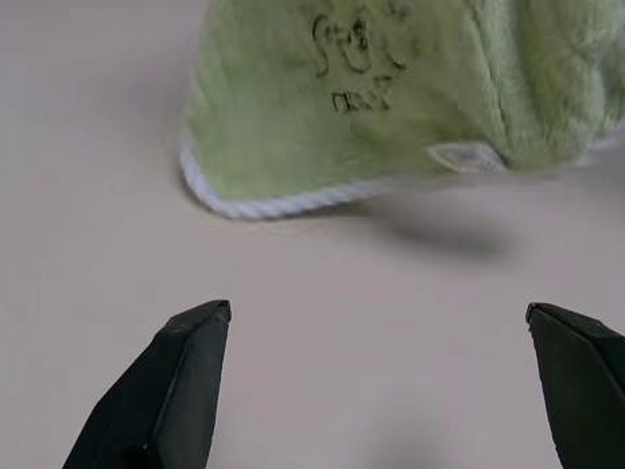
Guess how far the surface at (146,37) is from the lens. Use centimeters. Tell me briefly.
Approximately 49.4cm.

Guess how far the surface at (183,404) is from the lens. Use centimeters. Tell me briefly.
Approximately 9.0cm.

Guess how far the surface at (516,117) is from the lens. Use centimeters. Tell me briefly.
Approximately 19.4cm.

Guess how far the surface at (239,341) is from the lens. Use centimeters. Tell me briefly.
Approximately 21.0cm.

